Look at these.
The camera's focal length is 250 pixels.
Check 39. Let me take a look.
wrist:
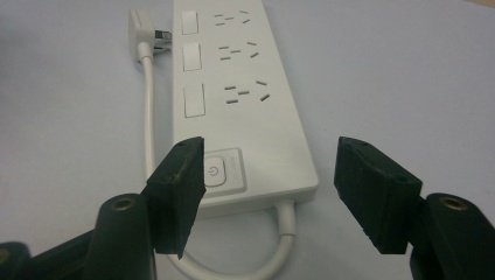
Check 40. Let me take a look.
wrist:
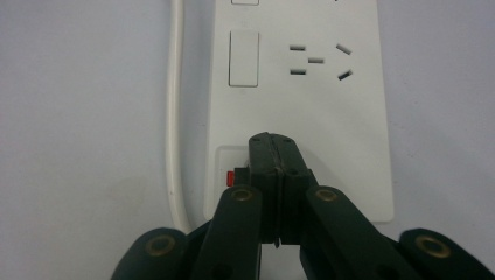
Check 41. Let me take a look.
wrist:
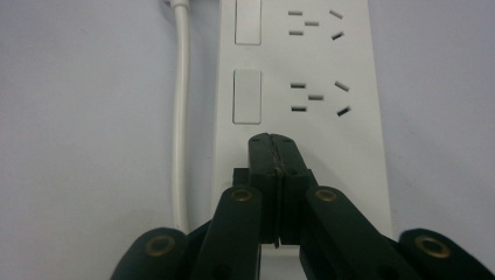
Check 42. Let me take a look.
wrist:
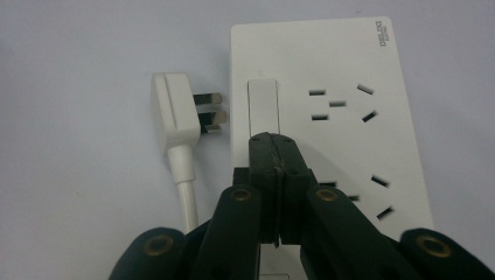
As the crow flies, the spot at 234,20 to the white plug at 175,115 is 9 centimeters.
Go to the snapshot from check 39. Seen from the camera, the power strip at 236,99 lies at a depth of 18 centimeters.
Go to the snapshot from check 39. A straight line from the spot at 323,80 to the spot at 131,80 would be 17 centimeters long.
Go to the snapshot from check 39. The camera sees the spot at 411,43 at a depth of 24 centimeters.
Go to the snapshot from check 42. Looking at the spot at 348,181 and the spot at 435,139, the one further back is the spot at 435,139.
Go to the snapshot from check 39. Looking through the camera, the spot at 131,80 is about 23 centimeters away.
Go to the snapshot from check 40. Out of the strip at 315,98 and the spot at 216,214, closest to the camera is the spot at 216,214.
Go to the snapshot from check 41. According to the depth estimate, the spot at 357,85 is 13 centimeters from the camera.
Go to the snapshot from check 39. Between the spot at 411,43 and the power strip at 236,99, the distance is 19 centimeters.
